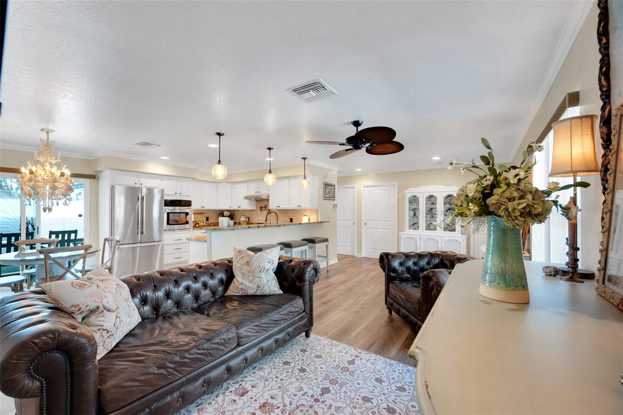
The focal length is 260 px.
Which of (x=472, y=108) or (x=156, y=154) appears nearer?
(x=472, y=108)

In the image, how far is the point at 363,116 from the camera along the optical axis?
3.10m

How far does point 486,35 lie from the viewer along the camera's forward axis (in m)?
1.71

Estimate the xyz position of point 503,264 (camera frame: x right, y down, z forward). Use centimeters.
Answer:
(74, 22, 101)

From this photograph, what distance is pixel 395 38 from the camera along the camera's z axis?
174cm

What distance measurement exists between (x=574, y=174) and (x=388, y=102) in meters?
1.80

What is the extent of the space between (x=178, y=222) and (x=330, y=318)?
14.6 ft

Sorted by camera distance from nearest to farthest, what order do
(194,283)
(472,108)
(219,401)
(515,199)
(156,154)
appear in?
(515,199) < (219,401) < (194,283) < (472,108) < (156,154)

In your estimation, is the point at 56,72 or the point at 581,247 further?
the point at 56,72

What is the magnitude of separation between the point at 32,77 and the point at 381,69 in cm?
288

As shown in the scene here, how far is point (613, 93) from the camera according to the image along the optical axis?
1.07 metres

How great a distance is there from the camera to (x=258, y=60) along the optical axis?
1981 millimetres

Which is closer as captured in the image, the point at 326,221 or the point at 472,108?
the point at 472,108

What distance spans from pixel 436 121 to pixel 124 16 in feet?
10.4

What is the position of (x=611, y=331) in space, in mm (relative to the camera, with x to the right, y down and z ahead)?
(833, 346, 731)

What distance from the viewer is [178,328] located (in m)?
1.87

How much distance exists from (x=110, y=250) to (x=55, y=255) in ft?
2.97

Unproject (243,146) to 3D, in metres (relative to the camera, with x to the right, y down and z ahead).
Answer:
(-1.16, -1.05, 4.52)

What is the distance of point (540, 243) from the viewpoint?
3.05m

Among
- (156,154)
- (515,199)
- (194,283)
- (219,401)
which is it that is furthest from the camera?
(156,154)

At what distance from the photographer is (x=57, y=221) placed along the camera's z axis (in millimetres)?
4742

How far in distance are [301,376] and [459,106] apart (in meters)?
3.05

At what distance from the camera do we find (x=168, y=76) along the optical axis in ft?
7.27
